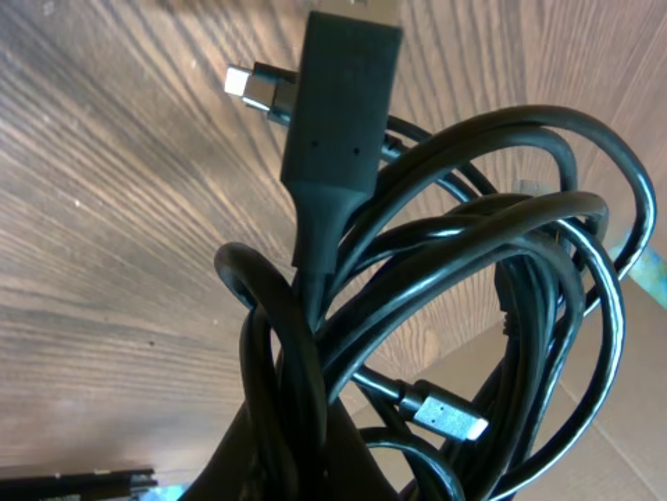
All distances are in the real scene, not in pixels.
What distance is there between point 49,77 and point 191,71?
47 millimetres

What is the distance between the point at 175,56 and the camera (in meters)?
0.156

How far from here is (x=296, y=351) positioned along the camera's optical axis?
7.7cm

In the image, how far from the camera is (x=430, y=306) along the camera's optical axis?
21.98 inches

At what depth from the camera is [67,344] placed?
25.0 centimetres

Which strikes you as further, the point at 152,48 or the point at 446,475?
the point at 152,48

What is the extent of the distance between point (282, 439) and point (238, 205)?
0.174 meters

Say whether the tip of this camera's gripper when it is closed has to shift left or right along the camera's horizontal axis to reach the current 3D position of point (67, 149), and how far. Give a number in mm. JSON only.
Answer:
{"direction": "left", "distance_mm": 91}

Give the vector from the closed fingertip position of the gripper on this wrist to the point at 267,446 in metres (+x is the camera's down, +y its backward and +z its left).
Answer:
(-0.003, 0.023, 0.003)

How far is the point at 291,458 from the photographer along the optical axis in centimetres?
7.3

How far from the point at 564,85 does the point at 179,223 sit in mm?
265

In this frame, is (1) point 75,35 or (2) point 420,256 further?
(1) point 75,35

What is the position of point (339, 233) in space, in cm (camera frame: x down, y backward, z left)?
(-0.3, -8.5, -0.1)

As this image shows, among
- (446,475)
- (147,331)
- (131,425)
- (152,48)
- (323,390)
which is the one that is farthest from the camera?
(131,425)

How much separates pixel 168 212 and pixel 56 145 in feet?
0.204

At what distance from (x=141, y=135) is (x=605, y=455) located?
847mm

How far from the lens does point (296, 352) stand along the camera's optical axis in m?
0.077

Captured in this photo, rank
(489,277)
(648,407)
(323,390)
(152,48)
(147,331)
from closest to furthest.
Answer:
(323,390)
(152,48)
(147,331)
(489,277)
(648,407)

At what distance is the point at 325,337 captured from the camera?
8.6 centimetres

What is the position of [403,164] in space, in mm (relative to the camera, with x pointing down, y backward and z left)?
(-18, -94, -14)

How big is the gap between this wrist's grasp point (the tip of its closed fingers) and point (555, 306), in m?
0.080

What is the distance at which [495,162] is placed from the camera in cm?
35.0

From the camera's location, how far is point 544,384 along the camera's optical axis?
0.457 ft

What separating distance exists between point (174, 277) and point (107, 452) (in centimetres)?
26.0

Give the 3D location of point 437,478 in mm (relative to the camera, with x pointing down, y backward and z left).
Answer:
(61, -122, -27)

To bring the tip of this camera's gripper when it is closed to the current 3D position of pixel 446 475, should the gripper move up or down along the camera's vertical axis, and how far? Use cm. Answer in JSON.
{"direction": "down", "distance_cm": 2.6}
